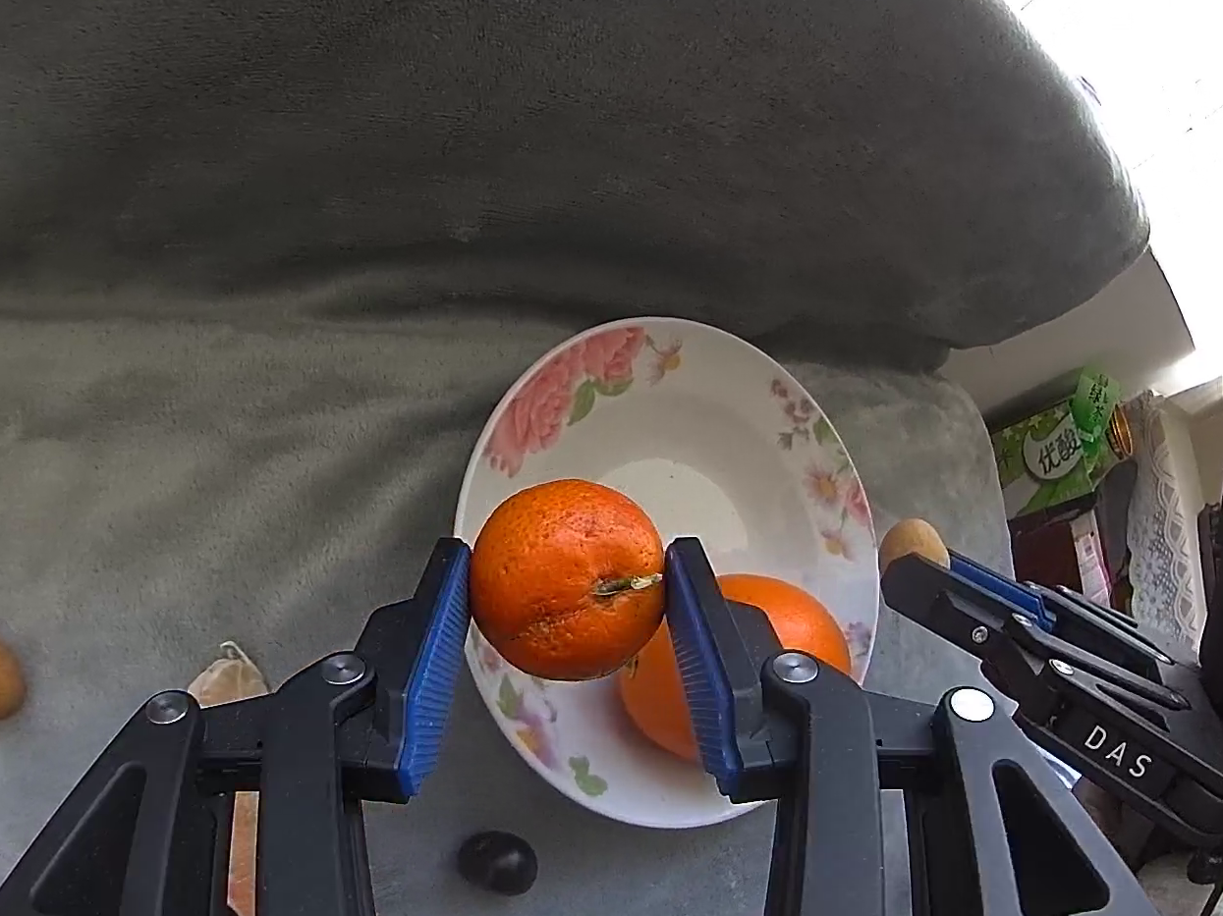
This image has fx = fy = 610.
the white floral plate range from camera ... 22.9 cm
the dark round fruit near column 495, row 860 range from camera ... 14.0 cm
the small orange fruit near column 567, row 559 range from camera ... 10.0 cm
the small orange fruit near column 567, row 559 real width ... 3.4 cm
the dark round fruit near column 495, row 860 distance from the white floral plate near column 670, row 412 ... 17.0 cm
